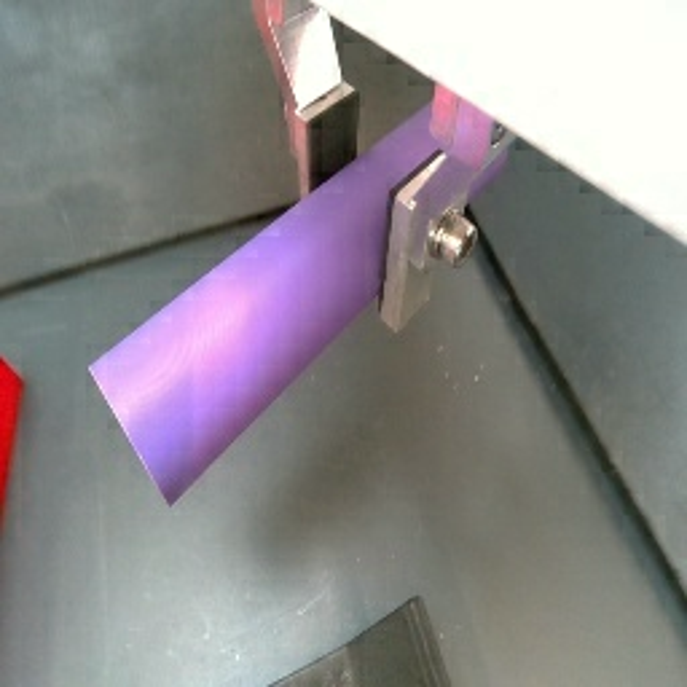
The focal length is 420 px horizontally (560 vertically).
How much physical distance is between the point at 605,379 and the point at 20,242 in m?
0.342

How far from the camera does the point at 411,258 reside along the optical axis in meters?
0.128

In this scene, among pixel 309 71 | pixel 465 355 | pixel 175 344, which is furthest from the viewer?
pixel 465 355

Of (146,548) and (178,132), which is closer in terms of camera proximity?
(146,548)

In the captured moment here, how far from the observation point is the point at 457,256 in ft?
0.397

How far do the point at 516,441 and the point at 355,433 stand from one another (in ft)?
0.285

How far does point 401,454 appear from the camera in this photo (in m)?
0.222

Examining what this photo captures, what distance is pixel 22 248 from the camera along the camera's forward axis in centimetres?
25.6

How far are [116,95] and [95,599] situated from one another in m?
0.212

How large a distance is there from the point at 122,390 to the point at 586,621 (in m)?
0.206

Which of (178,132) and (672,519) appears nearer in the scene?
(672,519)

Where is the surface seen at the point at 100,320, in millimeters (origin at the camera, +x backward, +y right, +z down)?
(-257, -144, -12)

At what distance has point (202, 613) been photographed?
19.0 cm

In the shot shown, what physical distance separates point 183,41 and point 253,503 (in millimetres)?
210

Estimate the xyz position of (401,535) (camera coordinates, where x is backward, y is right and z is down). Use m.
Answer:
(-0.205, 0.032, 0.069)

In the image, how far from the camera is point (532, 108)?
0.217 ft

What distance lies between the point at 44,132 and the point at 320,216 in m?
0.214

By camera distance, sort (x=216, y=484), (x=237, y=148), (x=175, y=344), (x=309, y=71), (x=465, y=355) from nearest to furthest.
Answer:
(x=175, y=344)
(x=309, y=71)
(x=216, y=484)
(x=465, y=355)
(x=237, y=148)

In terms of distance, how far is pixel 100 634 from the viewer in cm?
18.6

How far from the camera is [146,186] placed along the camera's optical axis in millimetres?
266

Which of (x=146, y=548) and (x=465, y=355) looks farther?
(x=465, y=355)

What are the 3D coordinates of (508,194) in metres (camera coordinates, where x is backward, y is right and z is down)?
(-0.269, 0.111, -0.073)

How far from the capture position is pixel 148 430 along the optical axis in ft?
0.332
